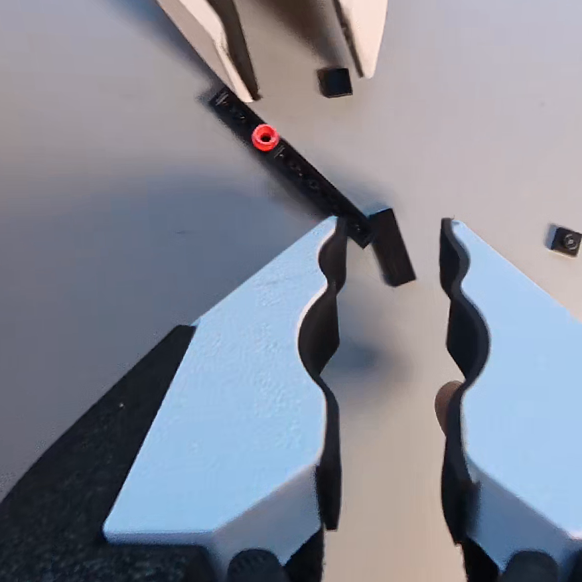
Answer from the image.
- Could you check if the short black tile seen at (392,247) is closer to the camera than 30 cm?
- Yes.
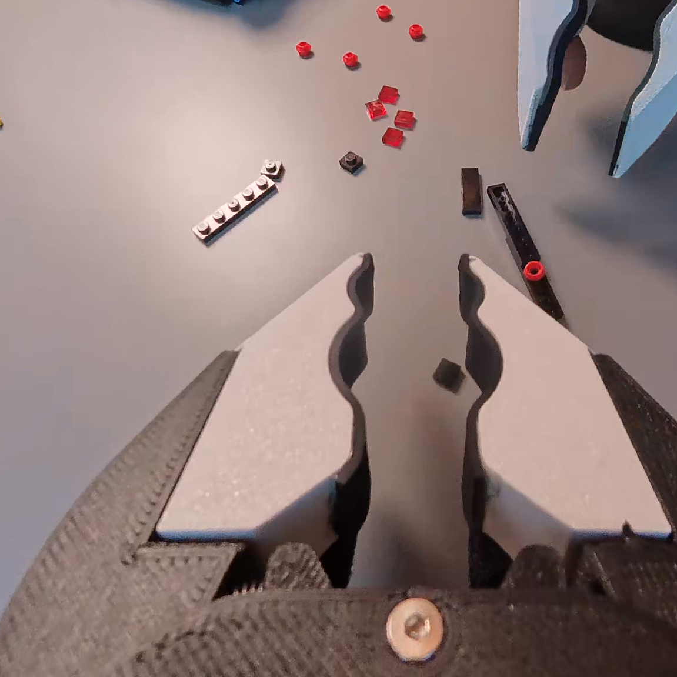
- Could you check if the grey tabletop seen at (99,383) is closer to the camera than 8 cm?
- No.
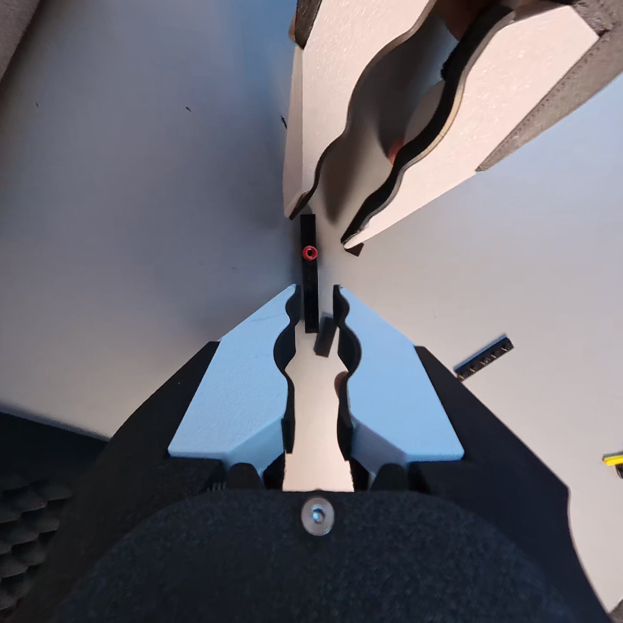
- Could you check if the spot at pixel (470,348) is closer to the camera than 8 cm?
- No.
